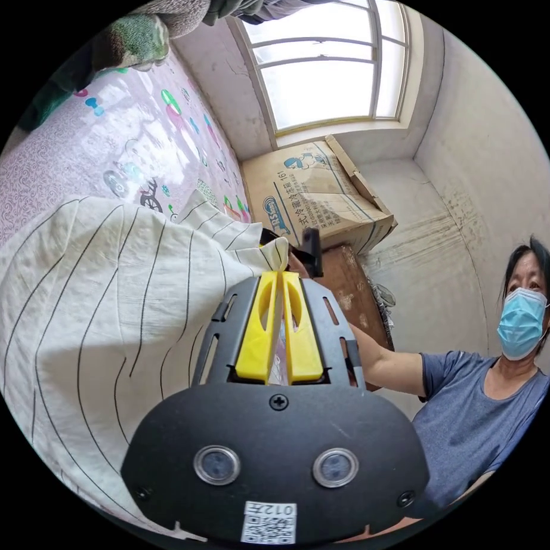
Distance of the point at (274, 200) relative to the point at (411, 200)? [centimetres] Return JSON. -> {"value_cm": 190.7}
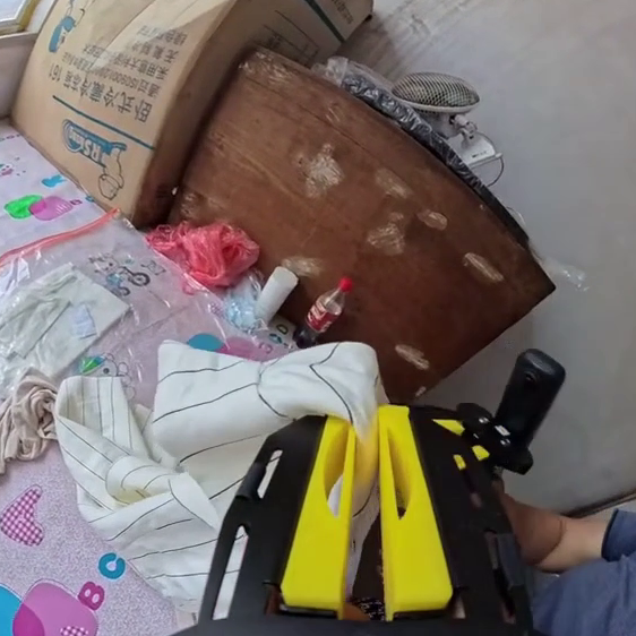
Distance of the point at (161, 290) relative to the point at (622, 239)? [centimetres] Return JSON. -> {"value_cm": 183.6}
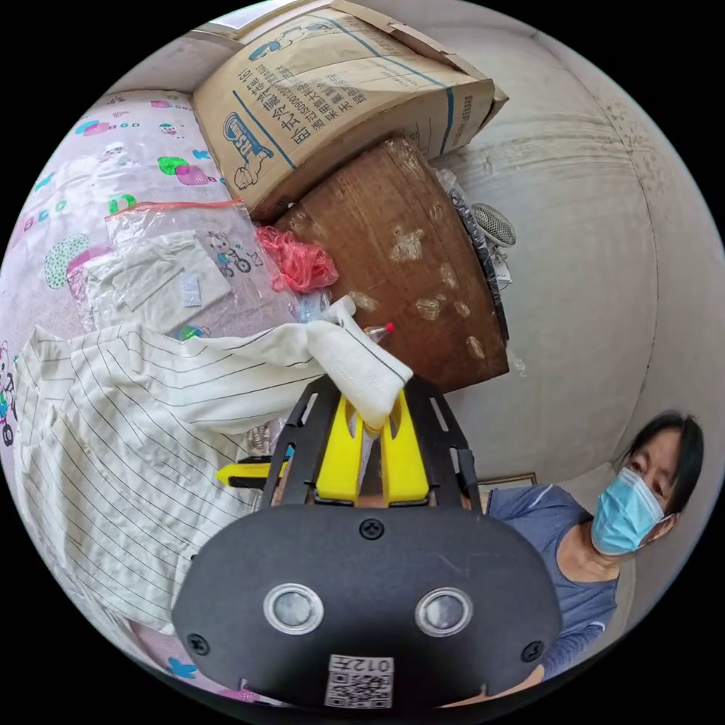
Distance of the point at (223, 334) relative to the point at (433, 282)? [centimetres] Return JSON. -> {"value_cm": 68.3}
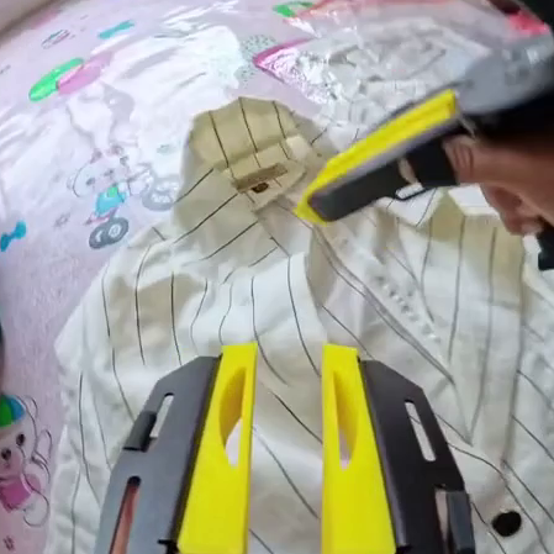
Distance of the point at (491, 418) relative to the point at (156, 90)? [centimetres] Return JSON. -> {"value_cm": 60.0}
